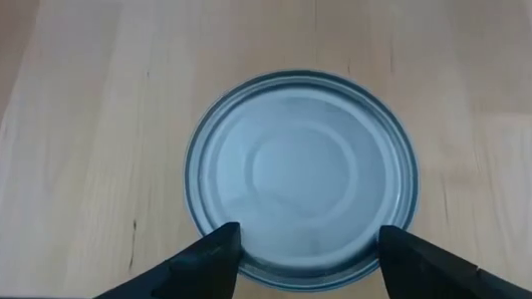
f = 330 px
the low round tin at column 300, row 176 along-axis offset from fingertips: 1.2 centimeters
